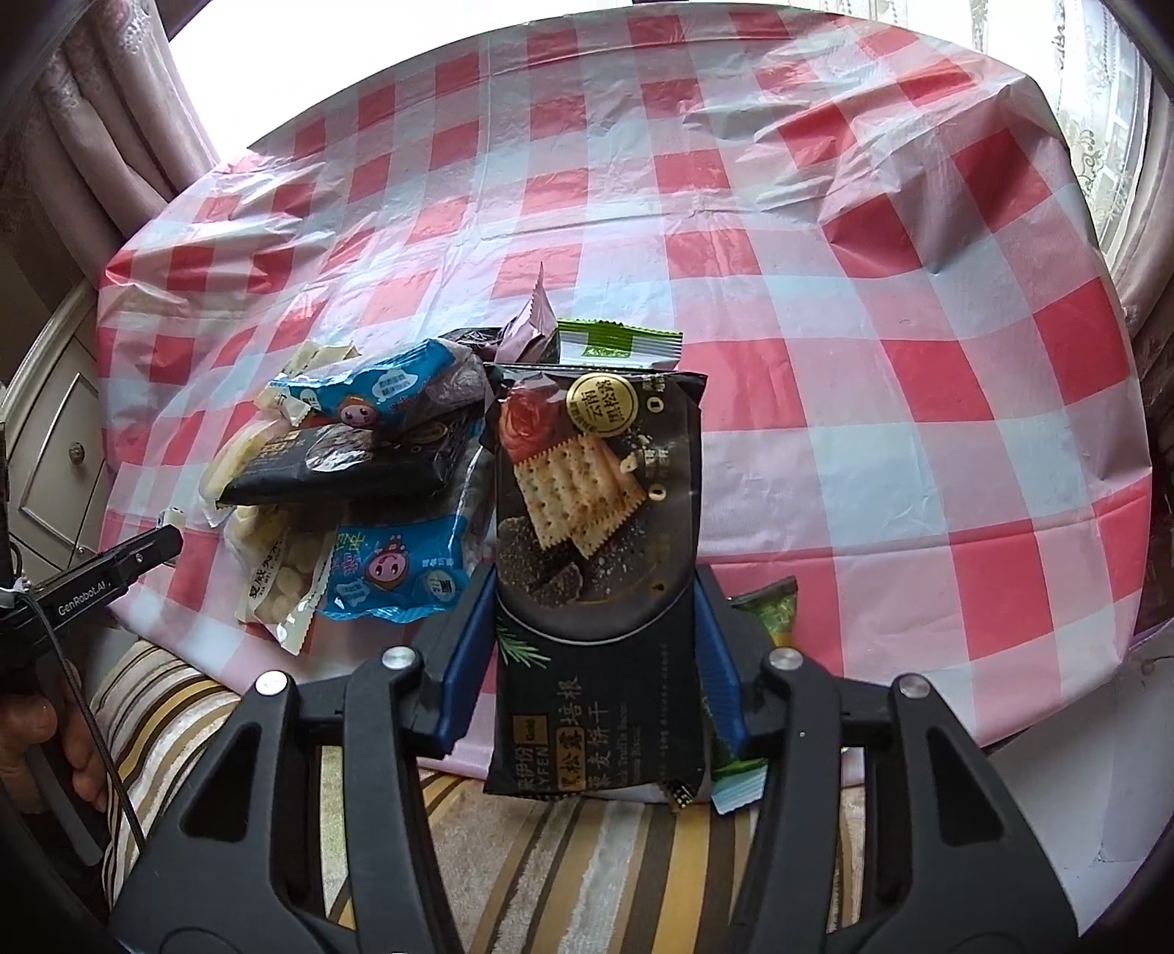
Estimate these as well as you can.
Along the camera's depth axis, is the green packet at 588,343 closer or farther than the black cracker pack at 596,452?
Farther.
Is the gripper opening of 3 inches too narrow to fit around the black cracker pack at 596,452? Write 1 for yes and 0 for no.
0
